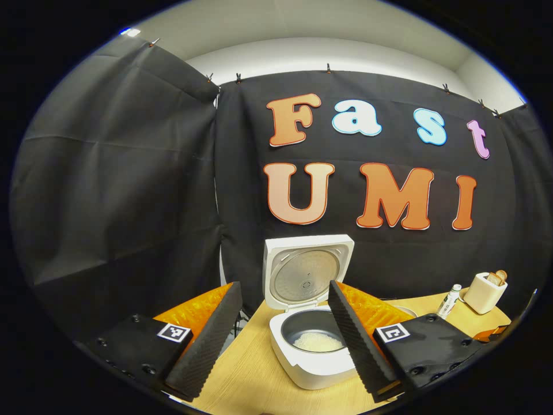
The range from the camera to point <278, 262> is 330 millimeters.
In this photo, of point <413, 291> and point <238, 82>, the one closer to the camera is point <413, 291>.
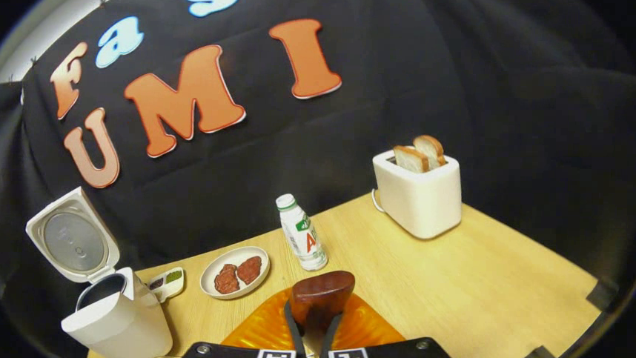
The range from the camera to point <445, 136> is 743 millimeters.
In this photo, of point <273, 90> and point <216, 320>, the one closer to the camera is point <216, 320>.
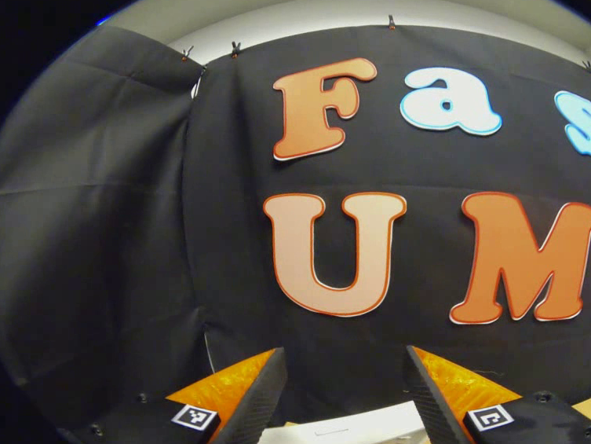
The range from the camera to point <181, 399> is 75 millimeters.
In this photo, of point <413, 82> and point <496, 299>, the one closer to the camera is point <496, 299>.
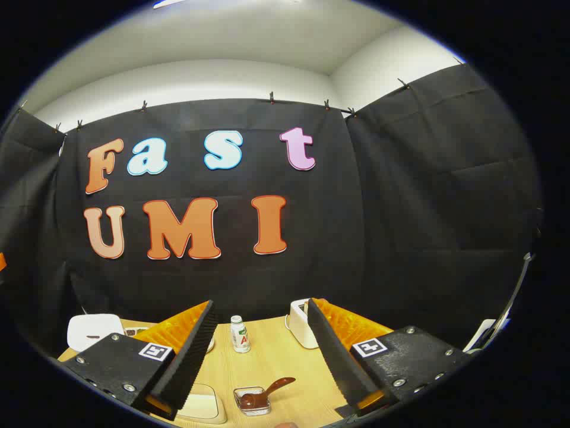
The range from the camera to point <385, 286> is 850 millimeters.
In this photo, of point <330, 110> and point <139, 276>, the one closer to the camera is point <139, 276>.
